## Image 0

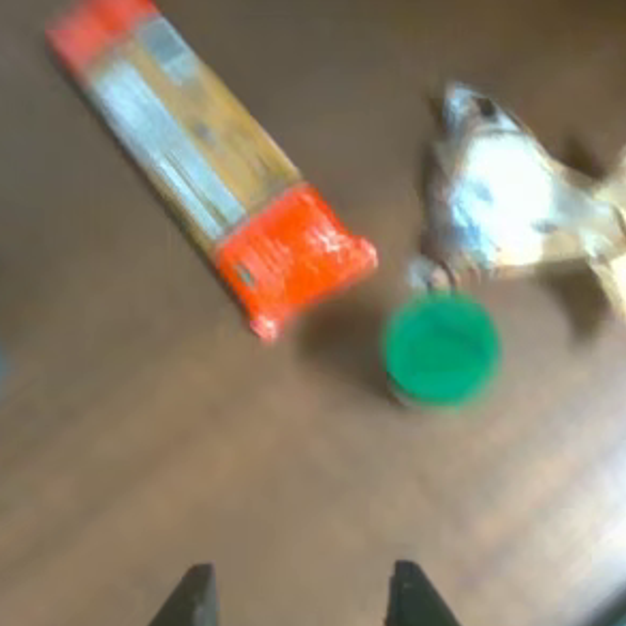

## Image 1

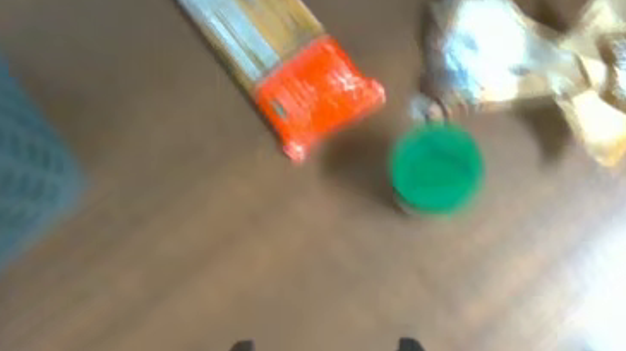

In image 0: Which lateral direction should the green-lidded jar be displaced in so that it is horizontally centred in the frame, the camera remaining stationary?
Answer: left
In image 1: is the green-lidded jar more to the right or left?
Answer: right
